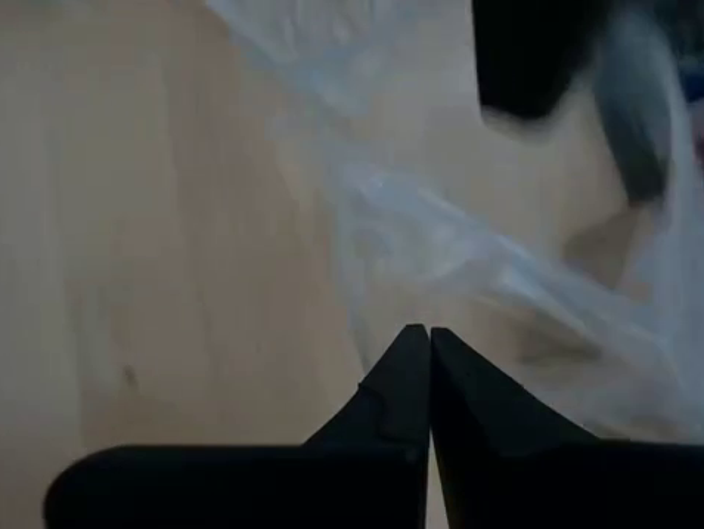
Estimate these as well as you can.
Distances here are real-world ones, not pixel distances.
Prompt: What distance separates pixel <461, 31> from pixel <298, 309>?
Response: 0.214 m

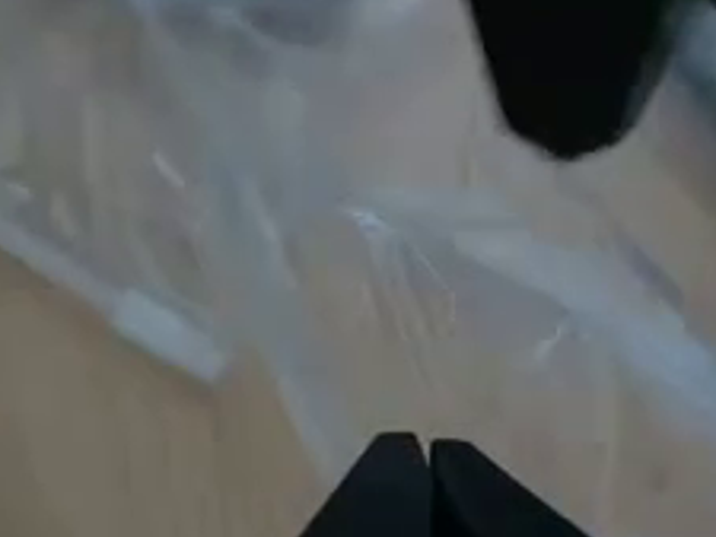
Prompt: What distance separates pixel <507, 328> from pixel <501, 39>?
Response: 0.174 m

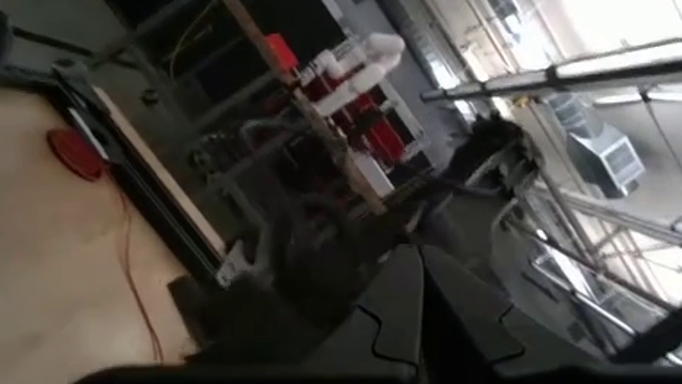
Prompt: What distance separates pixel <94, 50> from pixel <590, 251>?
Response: 4.723 m

